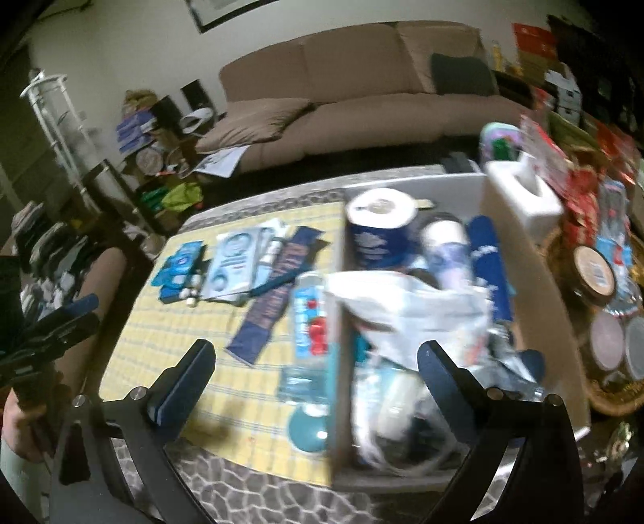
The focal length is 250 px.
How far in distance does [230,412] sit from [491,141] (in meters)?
0.743

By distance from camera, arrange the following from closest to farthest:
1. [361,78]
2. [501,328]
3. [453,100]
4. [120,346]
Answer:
[501,328] → [120,346] → [453,100] → [361,78]

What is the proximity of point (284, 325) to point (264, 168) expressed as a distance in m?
0.923

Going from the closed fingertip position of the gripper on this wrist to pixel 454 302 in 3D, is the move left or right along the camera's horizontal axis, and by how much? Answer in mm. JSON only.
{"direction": "right", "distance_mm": 127}

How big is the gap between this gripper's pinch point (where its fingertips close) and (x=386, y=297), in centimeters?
9.9

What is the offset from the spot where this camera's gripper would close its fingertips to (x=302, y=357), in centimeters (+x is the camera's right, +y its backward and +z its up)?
(-1.8, -17.2, -7.8)

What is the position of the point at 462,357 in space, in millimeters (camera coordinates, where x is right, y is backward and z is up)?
(139, -195, -86)

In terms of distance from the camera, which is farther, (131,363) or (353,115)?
(353,115)

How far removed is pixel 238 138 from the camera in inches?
41.65

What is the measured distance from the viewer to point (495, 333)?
0.217m

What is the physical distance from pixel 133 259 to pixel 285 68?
1394 mm

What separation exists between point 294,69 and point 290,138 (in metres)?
0.644

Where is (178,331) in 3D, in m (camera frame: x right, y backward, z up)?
(-0.281, -0.440, -0.132)

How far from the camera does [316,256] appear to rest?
0.467 metres

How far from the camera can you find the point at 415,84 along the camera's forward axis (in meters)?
1.094

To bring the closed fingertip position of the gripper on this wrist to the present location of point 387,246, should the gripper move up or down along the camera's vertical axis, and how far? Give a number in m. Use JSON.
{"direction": "up", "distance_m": 0.066}

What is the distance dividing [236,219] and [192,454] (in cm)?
57.2

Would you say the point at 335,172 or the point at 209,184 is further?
the point at 209,184

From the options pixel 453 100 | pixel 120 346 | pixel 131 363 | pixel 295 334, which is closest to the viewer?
pixel 295 334

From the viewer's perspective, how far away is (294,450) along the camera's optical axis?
25.5 cm

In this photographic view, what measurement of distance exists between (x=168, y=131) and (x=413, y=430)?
2.123 metres

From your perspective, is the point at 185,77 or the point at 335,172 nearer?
the point at 335,172

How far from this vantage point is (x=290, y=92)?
4.157 ft

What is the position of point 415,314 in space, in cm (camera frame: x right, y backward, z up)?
(8.6, -20.0, -4.0)

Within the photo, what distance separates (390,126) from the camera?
2.950 feet

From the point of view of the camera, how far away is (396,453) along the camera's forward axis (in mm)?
188

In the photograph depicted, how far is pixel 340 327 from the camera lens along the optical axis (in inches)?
9.37
